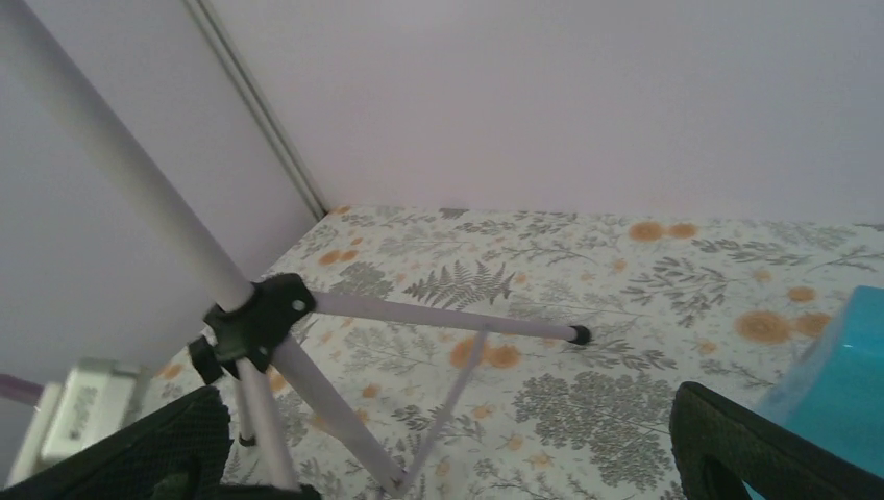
Lateral offset direction of the silver tripod music stand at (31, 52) relative to the TCP: left or right? -> Left.
Please estimate how far the silver tripod music stand lies ahead of the gripper tips along its pointing axis. Use mm. No need to be exact. Write numbers in words. -> Ninety-four millimetres.
so is the stand leg at (293, 364) left of the tool tip or what -> Yes.
To point directly at the silver tripod music stand, which way does the arm need to shift in the wrist camera view, upward or downward? -> Up.
I need the approach-axis distance from the fingertips to the stand leg at (293, 364). Use mm. No need to be exact. Write numbers in words. -> One hundred thirty-four millimetres.
